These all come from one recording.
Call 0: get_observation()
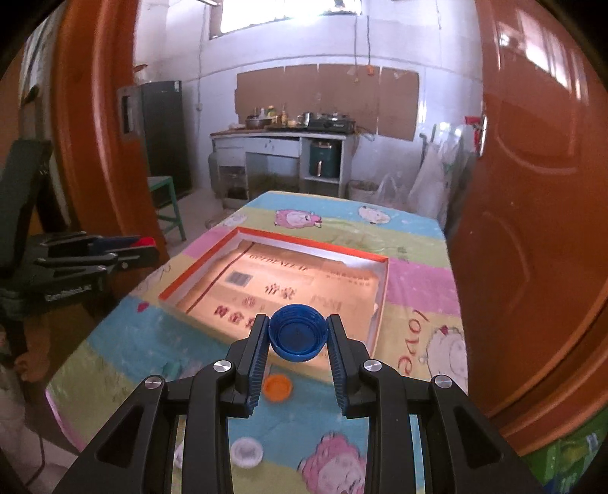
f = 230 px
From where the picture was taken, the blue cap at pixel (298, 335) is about 0.118 meters away.
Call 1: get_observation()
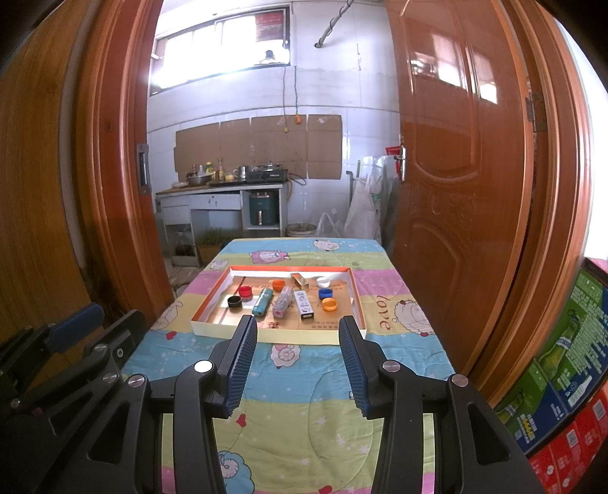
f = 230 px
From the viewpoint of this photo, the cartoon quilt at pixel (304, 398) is 0.270 meters away.
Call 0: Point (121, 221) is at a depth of 0.306 meters.
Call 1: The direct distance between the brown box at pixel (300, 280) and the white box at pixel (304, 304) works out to 0.090 meters.
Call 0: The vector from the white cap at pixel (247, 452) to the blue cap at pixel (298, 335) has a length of 0.160 meters.
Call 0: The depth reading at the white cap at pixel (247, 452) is 0.165 meters.
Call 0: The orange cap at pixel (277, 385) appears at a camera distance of 0.226 meters.
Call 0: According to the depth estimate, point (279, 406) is 0.213 meters from the camera.
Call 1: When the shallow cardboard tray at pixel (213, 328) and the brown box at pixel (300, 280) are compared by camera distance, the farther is the brown box.
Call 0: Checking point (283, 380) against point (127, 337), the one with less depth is point (283, 380).
